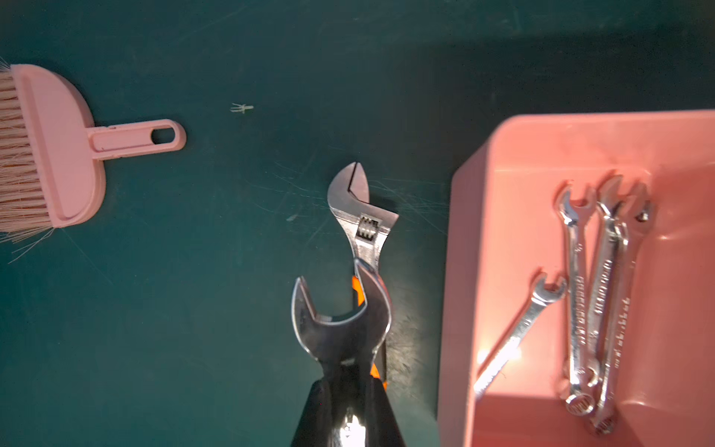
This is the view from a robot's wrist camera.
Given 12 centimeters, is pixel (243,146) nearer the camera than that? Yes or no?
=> No
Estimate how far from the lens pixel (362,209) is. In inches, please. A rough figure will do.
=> It's about 7 inches away.
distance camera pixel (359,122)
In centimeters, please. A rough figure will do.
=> 19 centimeters.
